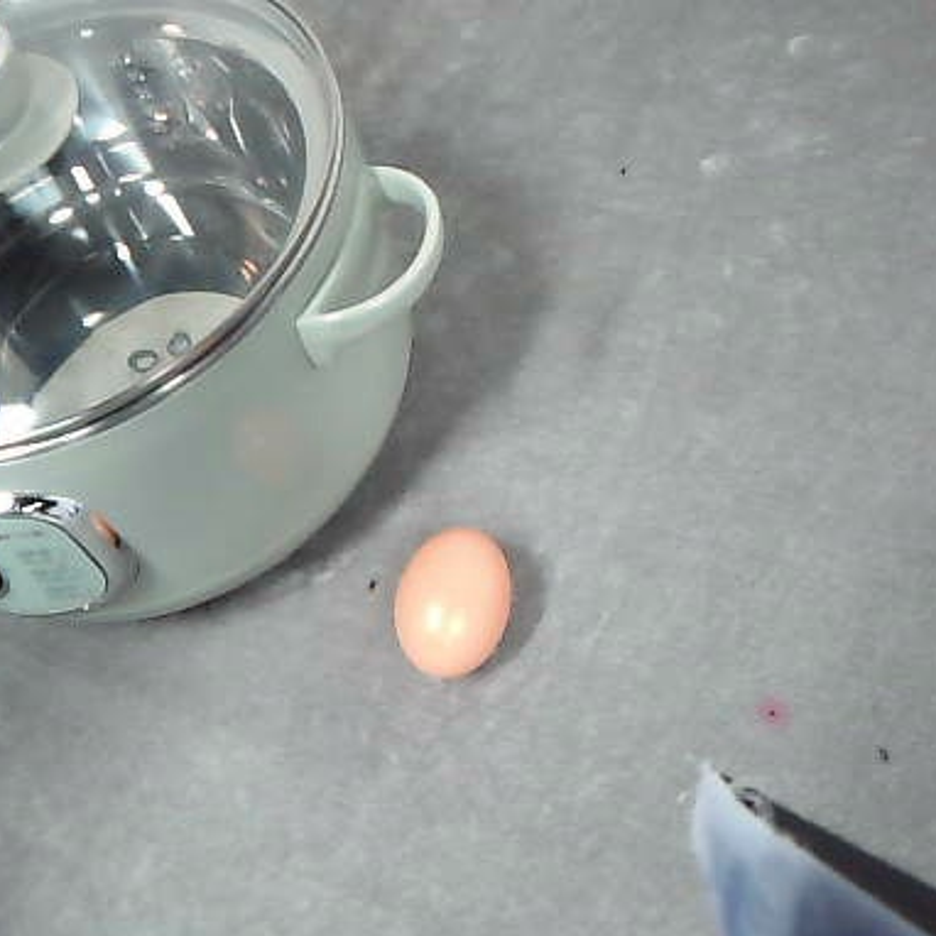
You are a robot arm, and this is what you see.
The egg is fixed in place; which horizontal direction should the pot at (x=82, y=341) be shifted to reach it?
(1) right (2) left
(1)
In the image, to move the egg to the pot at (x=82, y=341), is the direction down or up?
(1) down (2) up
(2)
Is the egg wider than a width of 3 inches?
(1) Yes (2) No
(2)
